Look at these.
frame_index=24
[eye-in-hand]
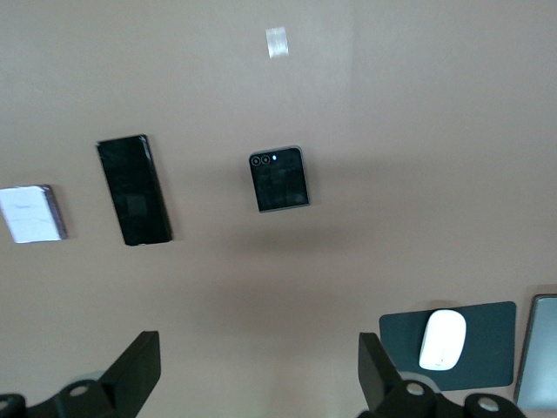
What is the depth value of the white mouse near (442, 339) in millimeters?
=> Around 512 mm.
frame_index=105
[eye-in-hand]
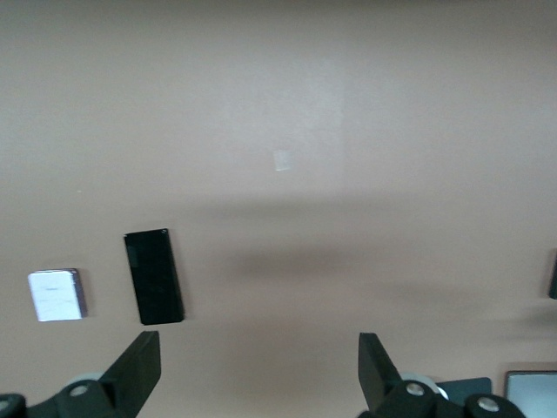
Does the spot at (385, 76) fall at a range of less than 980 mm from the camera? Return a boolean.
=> True
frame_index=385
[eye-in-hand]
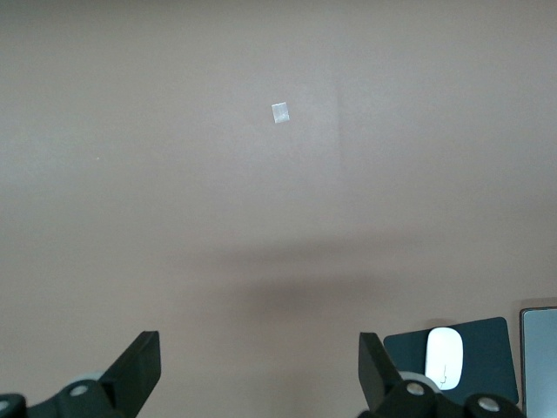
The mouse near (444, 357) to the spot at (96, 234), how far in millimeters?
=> Around 639 mm.
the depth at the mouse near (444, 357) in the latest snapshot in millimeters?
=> Around 559 mm.
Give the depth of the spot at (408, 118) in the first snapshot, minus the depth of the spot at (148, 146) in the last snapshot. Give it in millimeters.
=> -140 mm.
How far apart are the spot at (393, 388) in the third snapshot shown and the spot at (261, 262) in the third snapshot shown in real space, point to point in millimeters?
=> Around 481 mm.
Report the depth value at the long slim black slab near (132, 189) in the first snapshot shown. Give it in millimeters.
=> Around 480 mm.
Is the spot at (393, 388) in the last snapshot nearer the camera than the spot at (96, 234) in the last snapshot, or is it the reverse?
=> The spot at (393, 388) in the last snapshot.
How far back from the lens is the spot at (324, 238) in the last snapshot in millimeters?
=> Around 570 mm.
